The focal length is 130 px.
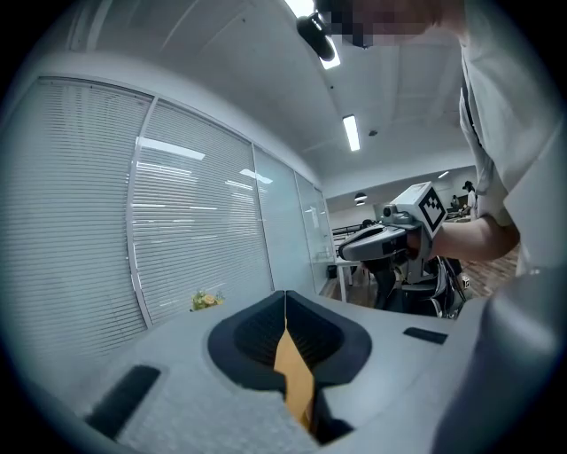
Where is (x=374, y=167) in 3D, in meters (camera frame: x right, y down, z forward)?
(2.550, -1.680, 3.117)

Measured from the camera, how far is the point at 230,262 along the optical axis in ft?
3.20

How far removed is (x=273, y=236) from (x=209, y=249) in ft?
2.41

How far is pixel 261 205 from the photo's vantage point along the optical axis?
1391mm

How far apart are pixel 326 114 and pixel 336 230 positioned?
180.48 inches

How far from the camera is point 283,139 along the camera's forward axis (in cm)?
215.3

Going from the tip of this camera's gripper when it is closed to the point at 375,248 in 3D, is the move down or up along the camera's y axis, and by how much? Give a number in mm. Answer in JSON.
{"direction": "up", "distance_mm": 22}

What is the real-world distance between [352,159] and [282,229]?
10.775ft

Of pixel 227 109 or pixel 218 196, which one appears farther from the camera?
pixel 227 109

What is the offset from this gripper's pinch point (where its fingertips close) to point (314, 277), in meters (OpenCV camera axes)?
(0.534, 0.812, 2.096)

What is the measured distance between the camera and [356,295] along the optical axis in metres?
1.90

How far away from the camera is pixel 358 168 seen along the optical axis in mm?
3307

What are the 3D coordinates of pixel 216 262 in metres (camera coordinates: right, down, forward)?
(-0.470, 0.253, 0.876)

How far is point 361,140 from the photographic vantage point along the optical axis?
2887 mm

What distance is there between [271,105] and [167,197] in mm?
2336

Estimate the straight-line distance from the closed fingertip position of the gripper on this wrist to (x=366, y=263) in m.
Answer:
0.19

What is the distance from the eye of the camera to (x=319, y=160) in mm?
3651

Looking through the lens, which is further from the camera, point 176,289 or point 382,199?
point 382,199

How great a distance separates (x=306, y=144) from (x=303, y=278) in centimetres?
300.9

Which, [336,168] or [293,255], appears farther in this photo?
[336,168]

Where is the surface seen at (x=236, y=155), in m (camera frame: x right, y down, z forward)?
(-0.460, -0.708, 1.187)

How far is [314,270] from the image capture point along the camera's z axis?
2.28 metres

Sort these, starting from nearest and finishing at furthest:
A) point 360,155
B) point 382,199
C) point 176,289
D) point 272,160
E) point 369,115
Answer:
point 176,289, point 272,160, point 369,115, point 360,155, point 382,199

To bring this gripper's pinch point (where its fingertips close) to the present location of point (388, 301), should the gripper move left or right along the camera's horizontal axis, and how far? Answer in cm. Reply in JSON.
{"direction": "right", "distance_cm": 90.4}

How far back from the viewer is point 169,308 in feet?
1.81

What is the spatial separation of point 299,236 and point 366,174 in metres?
2.94

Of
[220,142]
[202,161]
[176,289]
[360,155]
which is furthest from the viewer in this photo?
[360,155]
